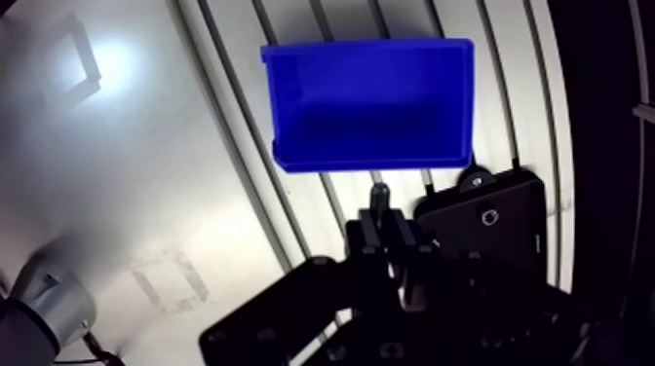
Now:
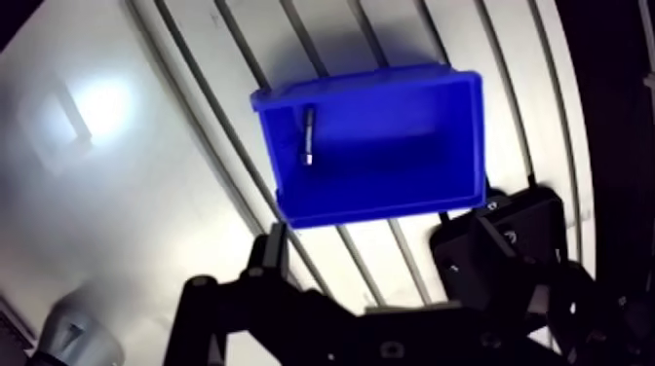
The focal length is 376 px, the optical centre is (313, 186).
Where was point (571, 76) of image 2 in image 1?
[558, 67]
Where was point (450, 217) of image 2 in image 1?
[436, 190]
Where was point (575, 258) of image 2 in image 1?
[554, 250]
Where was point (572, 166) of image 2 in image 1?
[555, 154]
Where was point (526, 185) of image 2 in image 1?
[511, 167]
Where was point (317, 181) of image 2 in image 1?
[312, 137]
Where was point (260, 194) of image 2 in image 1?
[256, 148]
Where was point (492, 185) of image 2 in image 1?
[478, 162]
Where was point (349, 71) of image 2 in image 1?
[353, 38]
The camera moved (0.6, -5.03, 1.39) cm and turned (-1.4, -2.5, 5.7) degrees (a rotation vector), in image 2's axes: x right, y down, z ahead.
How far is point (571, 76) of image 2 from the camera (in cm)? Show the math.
Match in image 1: (558, 67)
Lens distortion: too large to triangulate
Depth ≈ 27.8 cm
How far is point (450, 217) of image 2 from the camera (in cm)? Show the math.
Match in image 1: (436, 190)
Lens distortion: too large to triangulate
Depth ≈ 35.7 cm
